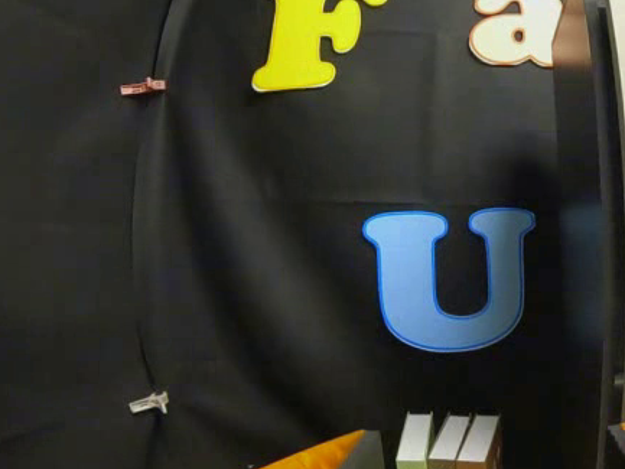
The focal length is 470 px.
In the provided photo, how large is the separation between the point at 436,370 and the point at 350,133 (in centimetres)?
54.4

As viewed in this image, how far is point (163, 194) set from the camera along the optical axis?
91.5cm

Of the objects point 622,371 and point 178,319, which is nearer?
point 622,371

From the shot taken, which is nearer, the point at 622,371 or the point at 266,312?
the point at 622,371

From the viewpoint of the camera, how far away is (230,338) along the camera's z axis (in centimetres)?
90.5

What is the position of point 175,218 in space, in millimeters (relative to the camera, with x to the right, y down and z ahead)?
(-286, -33, 921)

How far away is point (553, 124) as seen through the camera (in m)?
0.76

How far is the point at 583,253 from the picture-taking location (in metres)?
0.48

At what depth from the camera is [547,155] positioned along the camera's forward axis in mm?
765

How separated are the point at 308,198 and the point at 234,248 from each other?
0.18 metres

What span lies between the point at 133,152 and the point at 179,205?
0.532 feet

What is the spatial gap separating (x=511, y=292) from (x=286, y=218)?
45.9 centimetres

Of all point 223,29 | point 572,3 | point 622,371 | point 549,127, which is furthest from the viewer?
point 223,29

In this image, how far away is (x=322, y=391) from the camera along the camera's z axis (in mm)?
877

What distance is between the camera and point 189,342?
2.931 ft

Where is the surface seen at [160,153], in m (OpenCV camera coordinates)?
(-0.328, -0.179, 0.920)

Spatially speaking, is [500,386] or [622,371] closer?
[622,371]

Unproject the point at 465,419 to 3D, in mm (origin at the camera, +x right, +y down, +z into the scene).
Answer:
(214, 331, 638)

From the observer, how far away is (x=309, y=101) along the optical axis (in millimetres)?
894

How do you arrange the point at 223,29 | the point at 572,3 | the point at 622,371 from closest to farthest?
the point at 622,371 → the point at 572,3 → the point at 223,29

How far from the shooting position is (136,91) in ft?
2.92

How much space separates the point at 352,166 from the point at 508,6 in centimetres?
50.2

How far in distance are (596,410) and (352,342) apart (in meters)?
0.52
